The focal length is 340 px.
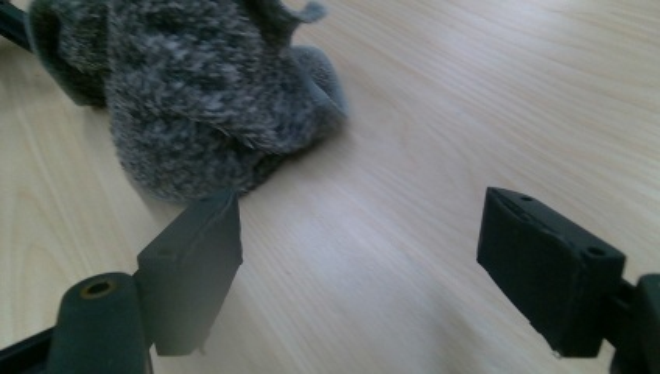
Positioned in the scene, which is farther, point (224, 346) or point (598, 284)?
point (224, 346)

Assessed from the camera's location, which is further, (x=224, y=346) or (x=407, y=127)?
(x=407, y=127)

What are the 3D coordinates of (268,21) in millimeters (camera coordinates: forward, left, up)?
(136, 25, 67)

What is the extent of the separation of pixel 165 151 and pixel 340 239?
82mm

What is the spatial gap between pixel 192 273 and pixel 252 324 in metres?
0.07

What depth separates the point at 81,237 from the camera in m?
0.16

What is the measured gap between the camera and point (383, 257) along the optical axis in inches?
5.45

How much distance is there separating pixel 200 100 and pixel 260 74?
27mm

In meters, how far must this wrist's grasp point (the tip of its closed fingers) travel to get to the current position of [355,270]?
0.04

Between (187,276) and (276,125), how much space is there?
3.73 inches

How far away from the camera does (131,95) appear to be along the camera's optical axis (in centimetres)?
13.3

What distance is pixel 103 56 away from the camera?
17.6 centimetres

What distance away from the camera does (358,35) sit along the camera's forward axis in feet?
0.78

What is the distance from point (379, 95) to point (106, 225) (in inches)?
6.22

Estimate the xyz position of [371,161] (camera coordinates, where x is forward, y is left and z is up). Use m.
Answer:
(0.169, -0.021, 0.013)

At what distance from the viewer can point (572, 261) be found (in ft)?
0.21

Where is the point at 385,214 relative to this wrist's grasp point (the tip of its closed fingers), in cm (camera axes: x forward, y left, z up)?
(3.8, -1.6, -0.6)

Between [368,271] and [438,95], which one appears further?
[438,95]

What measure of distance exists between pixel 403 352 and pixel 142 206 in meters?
0.14

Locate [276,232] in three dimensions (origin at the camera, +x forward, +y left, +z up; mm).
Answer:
(151, 24, -21)

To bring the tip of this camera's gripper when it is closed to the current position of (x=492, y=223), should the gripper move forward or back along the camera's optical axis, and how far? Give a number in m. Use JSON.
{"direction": "back", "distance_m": 0.023}

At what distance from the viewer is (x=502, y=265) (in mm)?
86

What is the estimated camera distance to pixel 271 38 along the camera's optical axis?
14.0 cm

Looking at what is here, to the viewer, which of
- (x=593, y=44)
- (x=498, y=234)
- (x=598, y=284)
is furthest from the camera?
(x=593, y=44)

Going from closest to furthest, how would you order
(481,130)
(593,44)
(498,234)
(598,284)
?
(598,284), (498,234), (481,130), (593,44)

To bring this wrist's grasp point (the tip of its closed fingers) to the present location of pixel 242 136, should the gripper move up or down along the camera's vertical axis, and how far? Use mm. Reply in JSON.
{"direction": "up", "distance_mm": 28}

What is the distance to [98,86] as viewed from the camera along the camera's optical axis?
202mm
